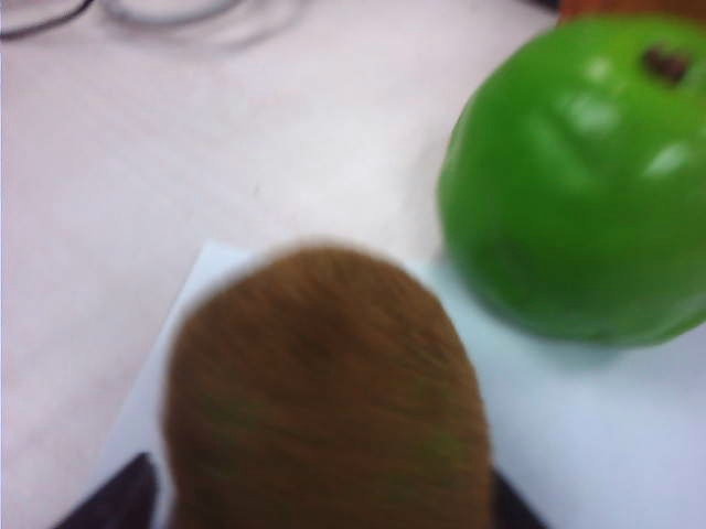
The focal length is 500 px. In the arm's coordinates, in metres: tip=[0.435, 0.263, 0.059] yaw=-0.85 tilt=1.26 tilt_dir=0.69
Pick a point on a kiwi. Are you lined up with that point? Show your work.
Kiwi: at (325, 391)
Where the gripper would land if lowered vertically: (312, 458)
Error right in the picture ≈ 0.002 m
Error up in the picture ≈ 0.006 m
Picture right, in the arm's axes = (cos(yaw), sin(yaw)) = (cos(-0.85), sin(-0.85)) = (0.660, -0.751)
Picture up, in the arm's axes = (-sin(yaw), cos(yaw)) = (0.751, 0.660)
Move = error right × picture right + error up × picture up = 0.002 × (0.660, -0.751) + 0.006 × (0.751, 0.660) = (0.006, 0.002) m
New position = tip + move = (0.435, 0.263) + (0.006, 0.002) = (0.441, 0.265) m
Distance to move = √(0.006² + 0.002²) = 0.006 m
Lined up (within 0.02 m)? 0.006 < 0.02, so yes
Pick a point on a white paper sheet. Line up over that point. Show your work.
White paper sheet: at (596, 441)
Where the gripper would land if lowered vertically: (312, 458)
Error right in the picture ≈ 0.065 m
Error up in the picture ≈ 0.012 m
Picture right, in the arm's axes = (cos(yaw), sin(yaw)) = (cos(-0.85), sin(-0.85)) = (0.660, -0.751)
Picture up, in the arm's axes = (-sin(yaw), cos(yaw)) = (0.751, 0.660)
Move = error right × picture right + error up × picture up = 0.065 × (0.660, -0.751) + 0.012 × (0.751, 0.660) = (0.052, -0.041) m
New position = tip + move = (0.435, 0.263) + (0.052, -0.041) = (0.487, 0.222) m
Distance to move = √(0.052² + (-0.041)²) = 0.066 m
Lined up before the move (within 0.02 m)? 0.066 ≥ 0.02, so no
